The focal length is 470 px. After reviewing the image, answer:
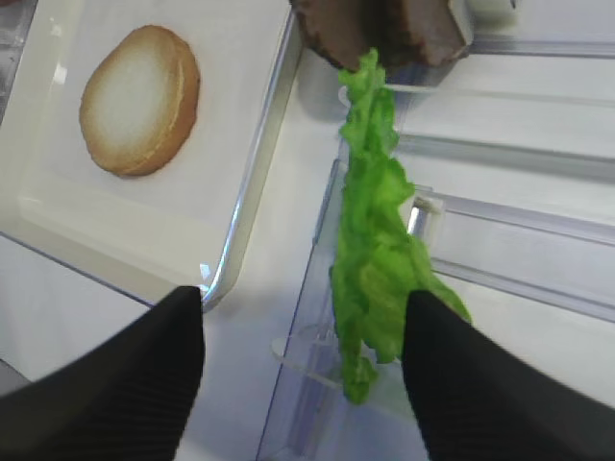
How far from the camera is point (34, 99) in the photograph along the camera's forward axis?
14.77 inches

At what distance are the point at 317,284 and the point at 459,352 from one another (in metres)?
0.15

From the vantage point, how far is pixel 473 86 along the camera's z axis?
21.5cm

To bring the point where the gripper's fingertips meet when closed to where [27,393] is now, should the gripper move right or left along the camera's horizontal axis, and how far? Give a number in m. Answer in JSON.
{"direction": "left", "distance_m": 0.041}

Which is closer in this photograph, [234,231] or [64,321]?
[234,231]

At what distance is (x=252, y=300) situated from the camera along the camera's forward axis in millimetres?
255

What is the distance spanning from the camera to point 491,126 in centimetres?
20.7

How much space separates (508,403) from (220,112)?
24.7cm

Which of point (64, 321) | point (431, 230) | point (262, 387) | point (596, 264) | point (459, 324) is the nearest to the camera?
point (459, 324)

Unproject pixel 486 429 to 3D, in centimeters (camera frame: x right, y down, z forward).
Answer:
(2.7, 3.3, 7.3)

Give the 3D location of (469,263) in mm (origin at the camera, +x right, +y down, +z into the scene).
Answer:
(68, 20, 202)

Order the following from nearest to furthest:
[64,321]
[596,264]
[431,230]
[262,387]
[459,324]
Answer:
[459,324]
[596,264]
[431,230]
[262,387]
[64,321]

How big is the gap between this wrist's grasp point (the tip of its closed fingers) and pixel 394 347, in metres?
0.04

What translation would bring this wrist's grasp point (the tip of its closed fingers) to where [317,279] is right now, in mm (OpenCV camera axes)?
(4, 7, 115)

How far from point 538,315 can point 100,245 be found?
27.1cm

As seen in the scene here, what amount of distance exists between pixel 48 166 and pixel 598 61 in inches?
14.37

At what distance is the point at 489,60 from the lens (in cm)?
21.2

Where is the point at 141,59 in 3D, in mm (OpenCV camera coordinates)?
(-108, -101, 303)

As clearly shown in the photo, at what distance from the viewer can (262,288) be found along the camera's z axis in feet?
0.83

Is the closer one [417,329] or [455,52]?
[417,329]

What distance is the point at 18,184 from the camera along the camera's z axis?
37.7 centimetres

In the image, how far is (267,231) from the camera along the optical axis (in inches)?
10.14

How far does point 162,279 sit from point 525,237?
203mm

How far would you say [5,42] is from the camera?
16.94 inches

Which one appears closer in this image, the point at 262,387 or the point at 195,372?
the point at 195,372

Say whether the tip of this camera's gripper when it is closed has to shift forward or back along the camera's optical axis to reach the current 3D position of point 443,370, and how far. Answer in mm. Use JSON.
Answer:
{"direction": "back", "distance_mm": 29}

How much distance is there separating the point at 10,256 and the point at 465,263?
1.156 feet
